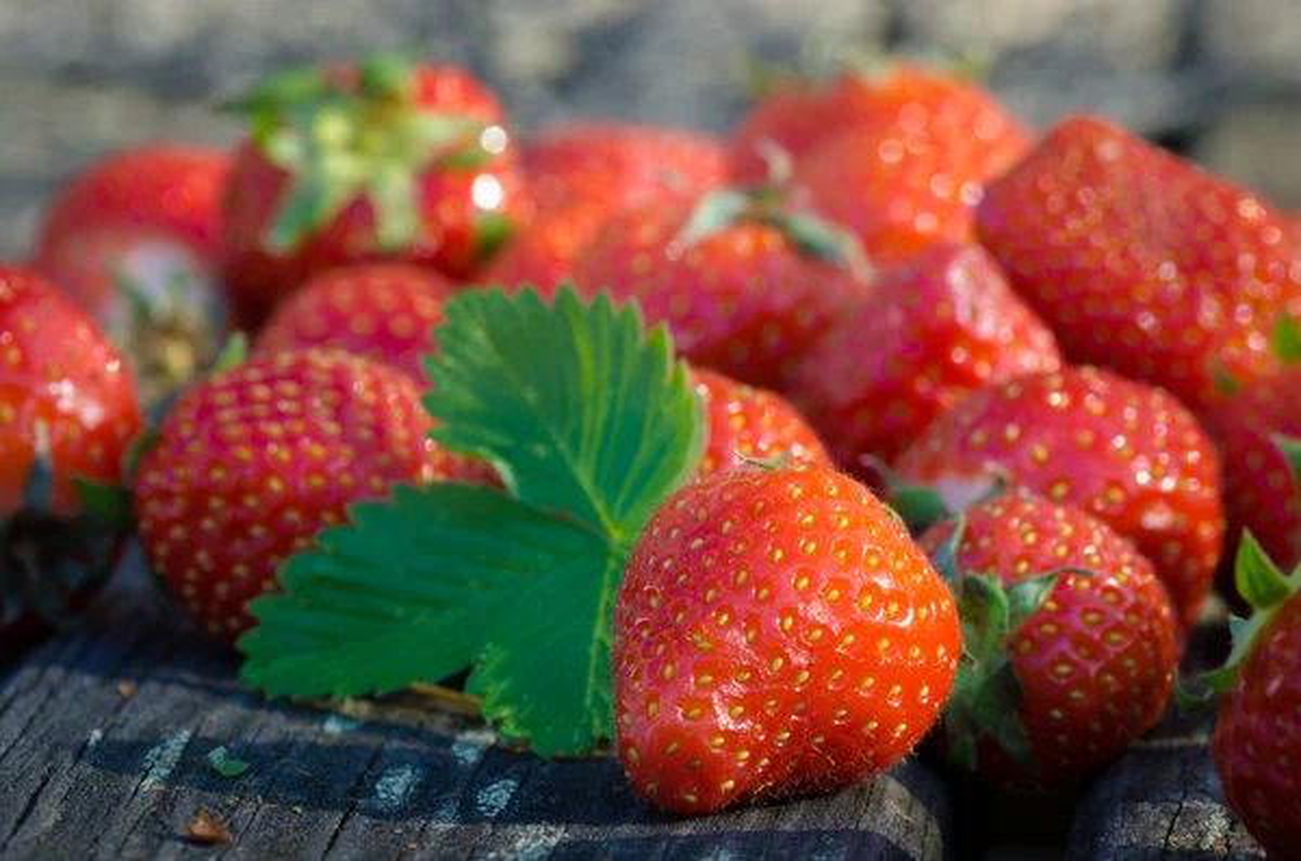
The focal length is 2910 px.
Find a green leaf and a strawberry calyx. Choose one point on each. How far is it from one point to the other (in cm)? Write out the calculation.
Green leaf: at (567, 404), depth ≈ 28.4 cm
Strawberry calyx: at (358, 146), depth ≈ 38.3 cm
Offset across the image ≈ 4.6 cm
Depth offset = 38.3 − 28.4 = 9.9 cm
Total distance = √(offset across the image² + depth offset²) = √(4.6² + 9.9²) = 10.9 cm
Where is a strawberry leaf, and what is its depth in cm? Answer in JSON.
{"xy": [493, 545], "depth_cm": 28.1}
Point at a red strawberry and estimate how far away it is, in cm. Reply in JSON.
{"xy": [274, 471], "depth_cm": 29.6}
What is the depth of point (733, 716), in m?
0.249
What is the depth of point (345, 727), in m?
0.279
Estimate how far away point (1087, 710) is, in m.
0.278
